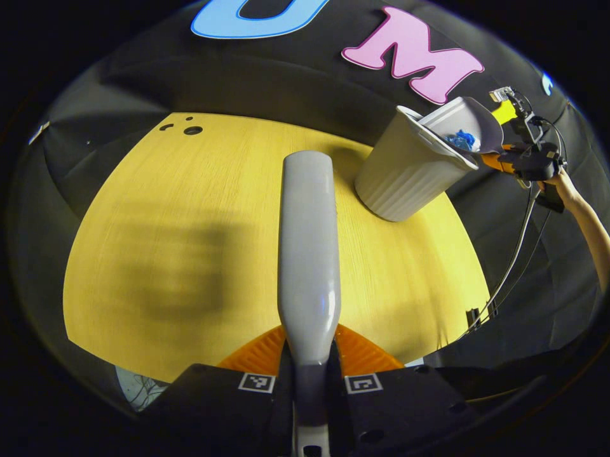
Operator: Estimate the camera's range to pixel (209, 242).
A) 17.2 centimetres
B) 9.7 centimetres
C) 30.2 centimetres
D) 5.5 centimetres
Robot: C
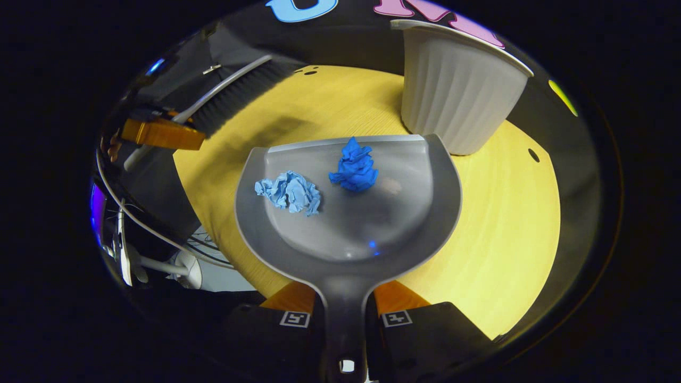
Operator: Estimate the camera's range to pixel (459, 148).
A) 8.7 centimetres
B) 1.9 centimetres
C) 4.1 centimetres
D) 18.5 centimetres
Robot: D
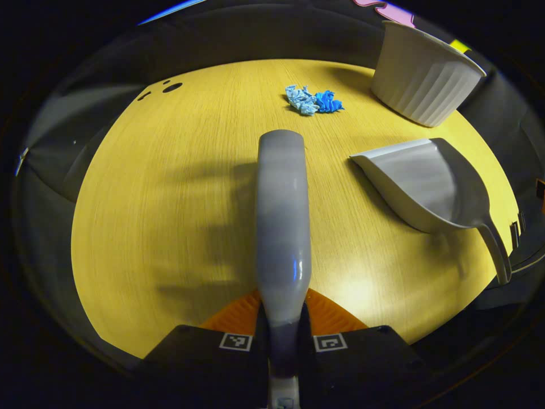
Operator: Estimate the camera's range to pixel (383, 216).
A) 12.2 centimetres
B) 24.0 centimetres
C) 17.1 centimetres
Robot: C
